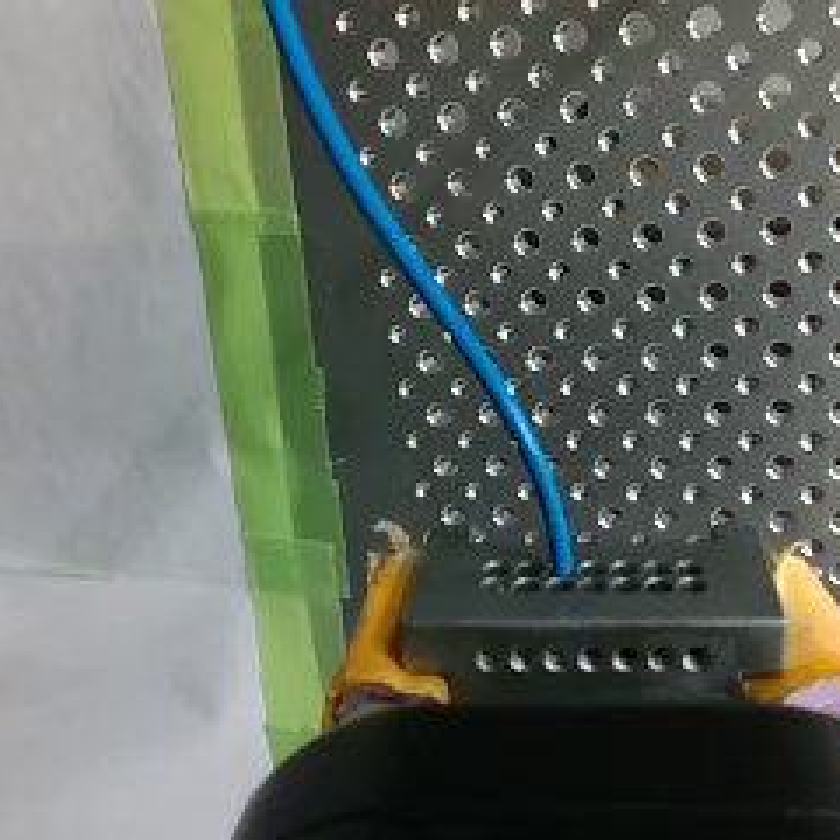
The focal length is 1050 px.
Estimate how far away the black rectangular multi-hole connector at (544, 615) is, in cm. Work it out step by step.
True size ≈ 4.2 cm
Edge pixels: (403, 617), (781, 612)
Apparent size = √((781 − 403)² + (617 − 612)²) = 378 px
Distance from the camera = focal length × true size ÷ apparent size = 1050 × 4.2 ÷ 378 = 11.7 cm
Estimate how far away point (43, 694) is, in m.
0.493
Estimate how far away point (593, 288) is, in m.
0.347
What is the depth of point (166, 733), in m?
0.479
